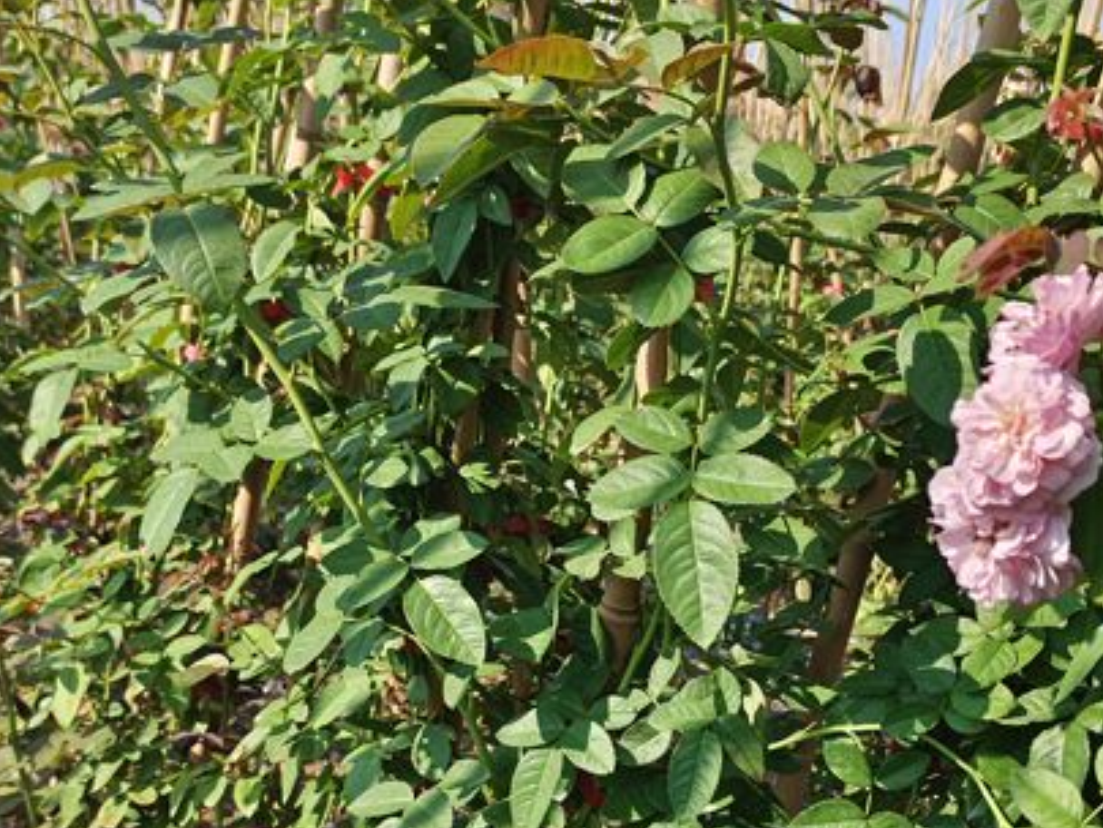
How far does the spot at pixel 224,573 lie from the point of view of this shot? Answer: 61 in
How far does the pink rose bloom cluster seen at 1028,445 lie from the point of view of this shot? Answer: 32 in
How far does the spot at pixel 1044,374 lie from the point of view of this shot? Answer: 32 in
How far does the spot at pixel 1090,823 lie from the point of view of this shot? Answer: 35 in
